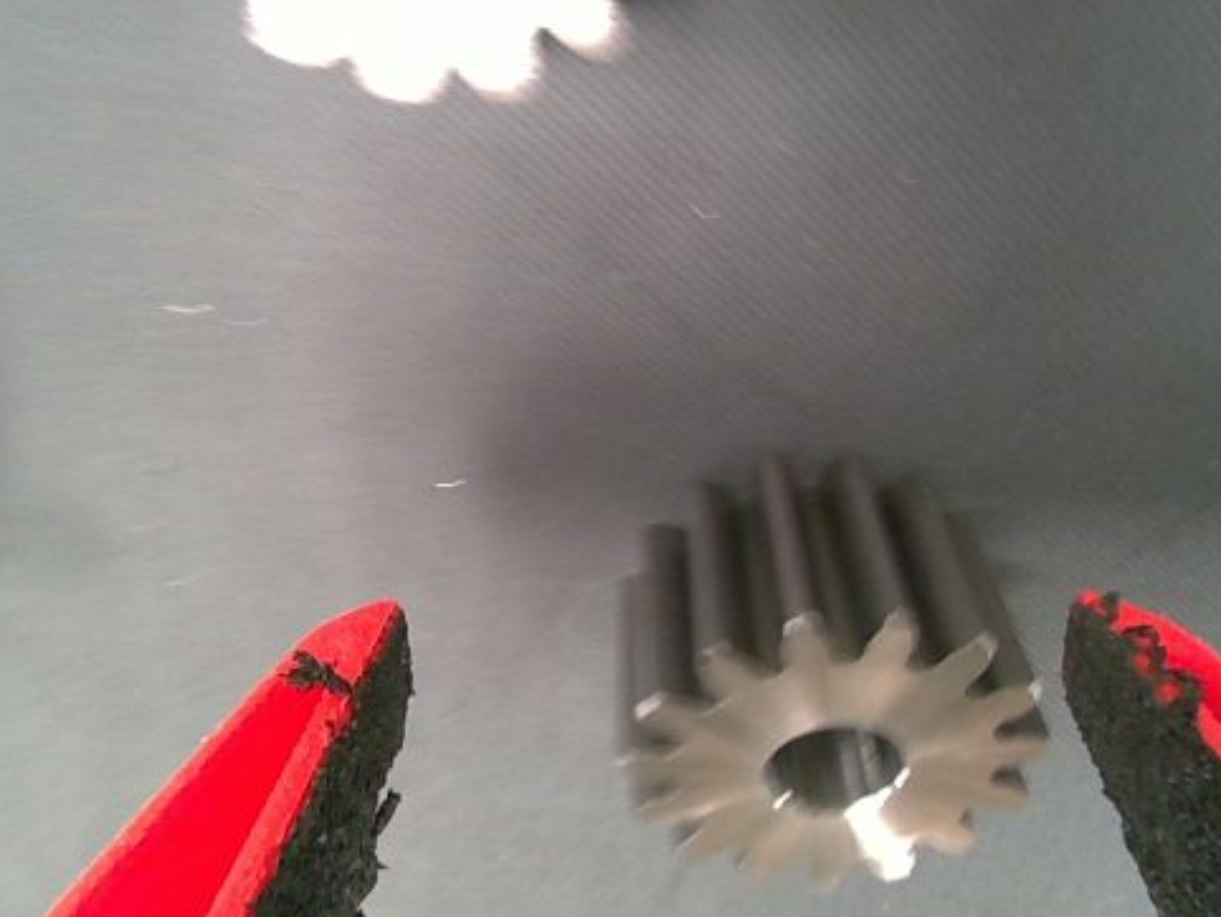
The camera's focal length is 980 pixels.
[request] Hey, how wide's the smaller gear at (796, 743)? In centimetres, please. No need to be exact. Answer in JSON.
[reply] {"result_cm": 4}
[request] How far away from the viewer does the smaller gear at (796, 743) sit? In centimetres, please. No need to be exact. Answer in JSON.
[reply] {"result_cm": 12}
